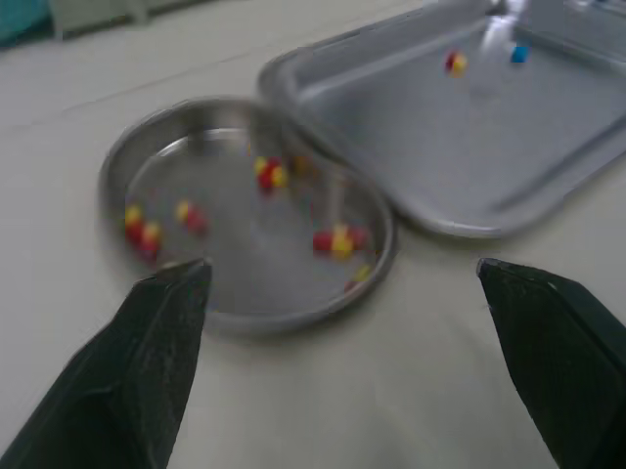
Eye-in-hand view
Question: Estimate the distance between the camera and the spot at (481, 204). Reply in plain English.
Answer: The z-distance from the camera to the spot at (481, 204) is 0.202 metres.

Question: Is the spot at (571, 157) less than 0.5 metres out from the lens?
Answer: Yes.

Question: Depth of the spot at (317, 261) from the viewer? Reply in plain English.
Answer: The spot at (317, 261) sits 0.178 metres from the camera.

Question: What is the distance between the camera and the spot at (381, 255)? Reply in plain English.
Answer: Looking through the camera, the spot at (381, 255) is about 0.172 metres away.

